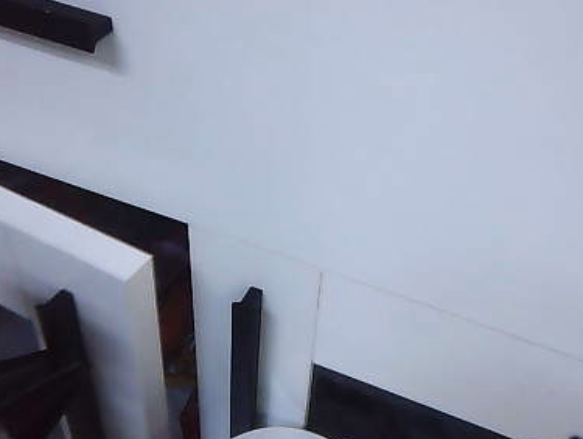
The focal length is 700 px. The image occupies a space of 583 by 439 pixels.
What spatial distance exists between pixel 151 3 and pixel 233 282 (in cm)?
14.3

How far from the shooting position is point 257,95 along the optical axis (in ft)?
0.89

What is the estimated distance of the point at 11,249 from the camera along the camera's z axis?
29.9 cm

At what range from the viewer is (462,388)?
33.1cm

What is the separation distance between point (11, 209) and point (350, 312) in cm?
15.0

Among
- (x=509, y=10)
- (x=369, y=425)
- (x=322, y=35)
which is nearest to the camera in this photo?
(x=509, y=10)

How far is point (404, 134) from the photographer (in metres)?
0.25

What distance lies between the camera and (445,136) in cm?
24.6

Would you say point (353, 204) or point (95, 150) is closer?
point (353, 204)

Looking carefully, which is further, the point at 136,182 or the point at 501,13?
the point at 136,182

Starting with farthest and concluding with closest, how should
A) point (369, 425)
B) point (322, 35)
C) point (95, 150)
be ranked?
point (369, 425) > point (95, 150) > point (322, 35)

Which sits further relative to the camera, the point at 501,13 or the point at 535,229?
the point at 535,229

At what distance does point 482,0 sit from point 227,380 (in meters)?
0.27

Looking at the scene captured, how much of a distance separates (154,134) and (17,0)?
0.238 ft

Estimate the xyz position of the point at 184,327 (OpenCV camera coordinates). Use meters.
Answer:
(-0.058, 0.058, 0.396)

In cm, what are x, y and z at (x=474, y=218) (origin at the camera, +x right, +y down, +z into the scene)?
(6.9, 0.0, 26.4)

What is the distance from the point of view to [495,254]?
271 mm

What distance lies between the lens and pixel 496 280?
0.28m

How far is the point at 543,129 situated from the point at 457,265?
7.4cm

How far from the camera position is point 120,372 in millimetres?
325

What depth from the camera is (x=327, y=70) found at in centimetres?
24.9

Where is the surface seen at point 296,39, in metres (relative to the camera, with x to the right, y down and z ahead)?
(0.002, -0.063, 0.247)

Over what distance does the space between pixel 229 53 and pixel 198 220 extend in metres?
0.09
